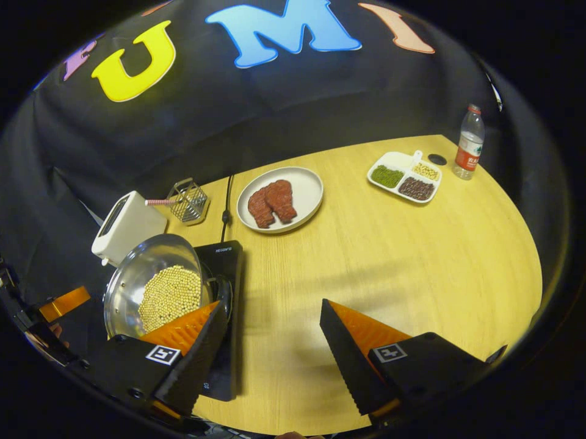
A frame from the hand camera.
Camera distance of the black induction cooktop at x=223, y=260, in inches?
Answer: Estimated at 13.0 inches.
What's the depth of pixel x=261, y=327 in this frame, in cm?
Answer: 27.5 centimetres.
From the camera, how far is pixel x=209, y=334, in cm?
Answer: Close to 9.5 centimetres.
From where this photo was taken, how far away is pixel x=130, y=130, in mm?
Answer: I'd estimate 400 millimetres.
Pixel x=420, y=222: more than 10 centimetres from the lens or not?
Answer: Yes
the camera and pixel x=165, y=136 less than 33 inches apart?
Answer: Yes
